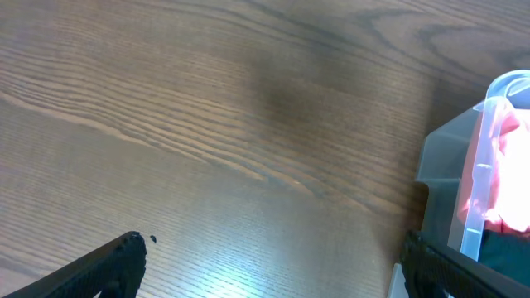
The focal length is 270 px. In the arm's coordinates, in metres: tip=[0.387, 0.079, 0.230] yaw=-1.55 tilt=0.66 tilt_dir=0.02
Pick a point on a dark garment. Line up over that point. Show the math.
Dark garment: at (505, 247)
Spot straight below the gripper: (265, 215)
Error right in the image: about 0.175 m
Error up in the image: about -0.016 m
Image right, in the arm's axes = (cos(yaw), sin(yaw)) = (cos(-1.55), sin(-1.55)) = (0.021, -1.000)
Image up, in the arm's axes = (-sin(yaw), cos(yaw)) = (1.000, 0.021)
Move = error right * image right + error up * image up = 0.175 * (0.021, -1.000) + (-0.016) * (1.000, 0.021) = (-0.012, -0.175) m
Goal = tip + move = (0.387, 0.079) + (-0.012, -0.175) = (0.375, -0.096) m
Distance to move = sqrt((-0.012)^2 + (-0.175)^2) = 0.175 m
Lined up before moving (within 0.02 m)? 0.175 >= 0.02, so no
